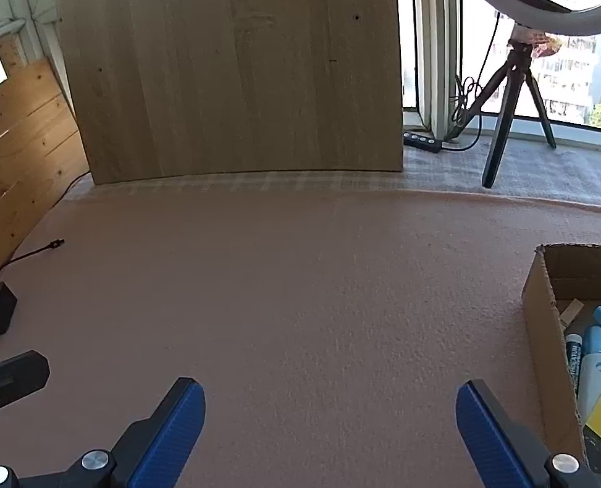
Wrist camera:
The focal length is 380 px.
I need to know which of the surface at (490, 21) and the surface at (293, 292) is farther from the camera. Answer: surface at (490, 21)
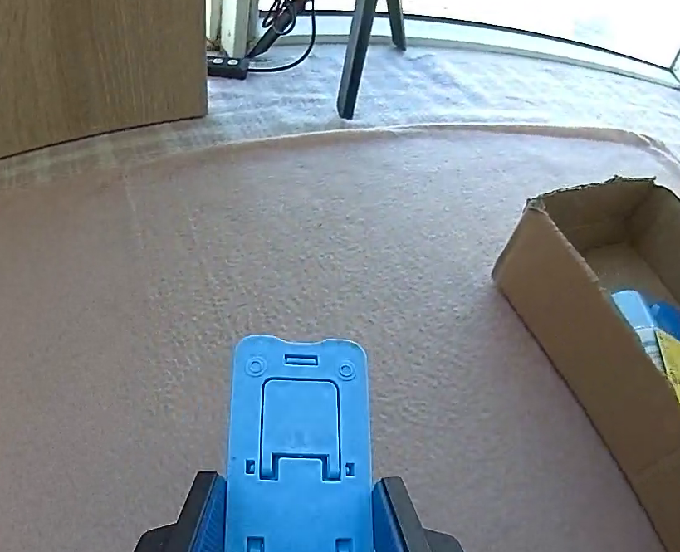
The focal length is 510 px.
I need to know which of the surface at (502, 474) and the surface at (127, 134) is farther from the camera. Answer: surface at (127, 134)
